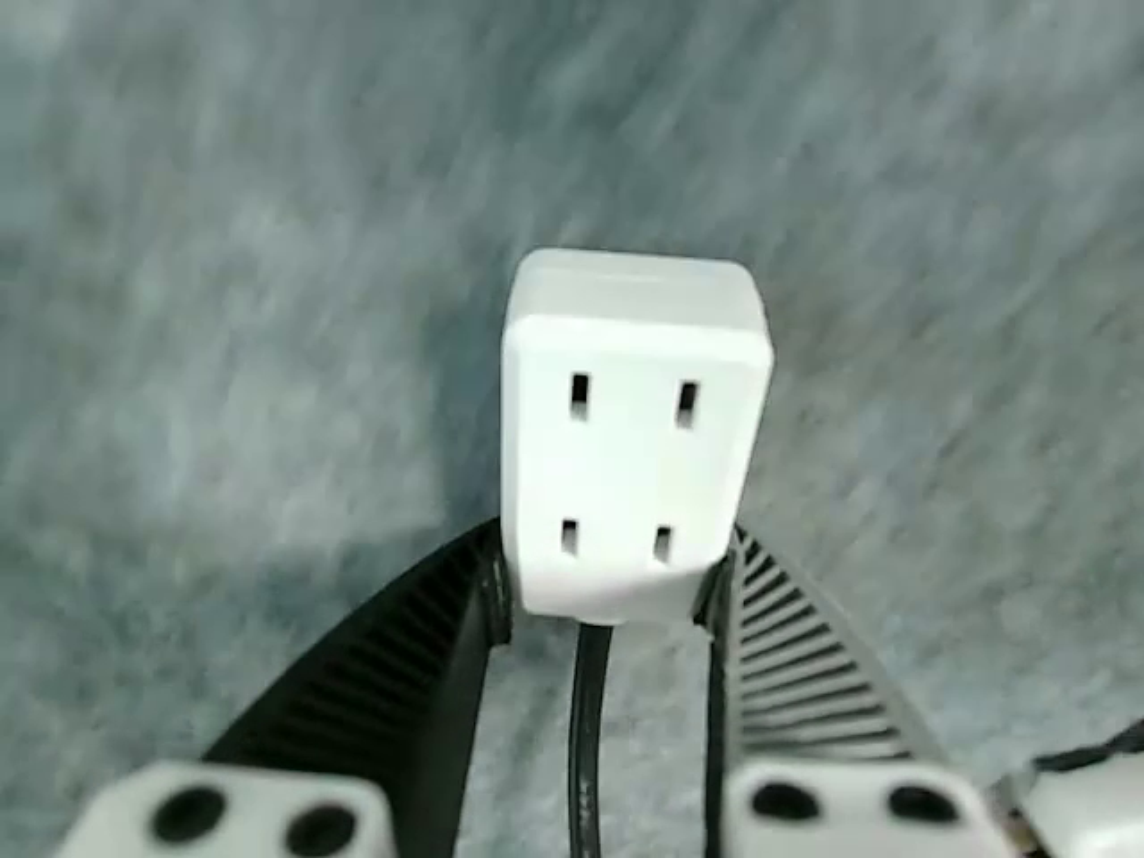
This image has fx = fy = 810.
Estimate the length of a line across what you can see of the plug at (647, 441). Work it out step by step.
Real size ≈ 3.1 cm
Opposite edges: (503, 430), (751, 449)
Size in pixels = √((751 − 503)² + (449 − 430)²) = 249 px
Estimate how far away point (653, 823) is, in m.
0.17
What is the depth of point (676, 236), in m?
0.10
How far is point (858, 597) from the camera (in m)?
0.14
